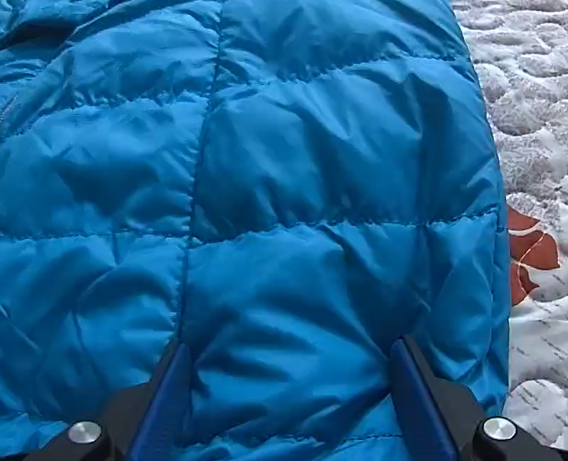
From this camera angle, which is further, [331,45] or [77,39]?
[77,39]

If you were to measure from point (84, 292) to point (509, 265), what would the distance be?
0.134m

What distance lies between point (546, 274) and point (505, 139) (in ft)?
0.182

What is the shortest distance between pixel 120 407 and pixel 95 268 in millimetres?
63

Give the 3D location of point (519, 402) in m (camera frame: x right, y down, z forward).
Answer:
(0.068, 0.050, 0.107)

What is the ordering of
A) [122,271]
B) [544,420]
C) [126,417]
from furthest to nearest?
[122,271] → [544,420] → [126,417]

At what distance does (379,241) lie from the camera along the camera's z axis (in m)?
0.123

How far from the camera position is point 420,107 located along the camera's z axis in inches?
5.33

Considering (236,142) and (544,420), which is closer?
(544,420)

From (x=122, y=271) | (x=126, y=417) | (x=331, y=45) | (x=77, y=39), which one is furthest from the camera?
(x=77, y=39)

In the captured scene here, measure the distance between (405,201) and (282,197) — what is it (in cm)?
3.7

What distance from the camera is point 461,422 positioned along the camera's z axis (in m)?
0.079

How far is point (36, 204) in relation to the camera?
14.7 centimetres

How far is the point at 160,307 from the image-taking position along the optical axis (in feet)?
0.413

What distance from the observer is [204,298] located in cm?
12.3

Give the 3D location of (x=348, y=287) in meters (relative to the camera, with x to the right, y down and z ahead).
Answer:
(0.018, 0.016, 0.120)

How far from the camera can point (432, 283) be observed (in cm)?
11.6

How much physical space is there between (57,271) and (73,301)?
1.3 cm

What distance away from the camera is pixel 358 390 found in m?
0.107

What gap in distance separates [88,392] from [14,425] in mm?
37

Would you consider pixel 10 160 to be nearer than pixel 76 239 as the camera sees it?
No

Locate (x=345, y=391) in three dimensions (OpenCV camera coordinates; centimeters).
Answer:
(1.6, 4.1, 10.6)

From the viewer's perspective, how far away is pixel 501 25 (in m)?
0.176
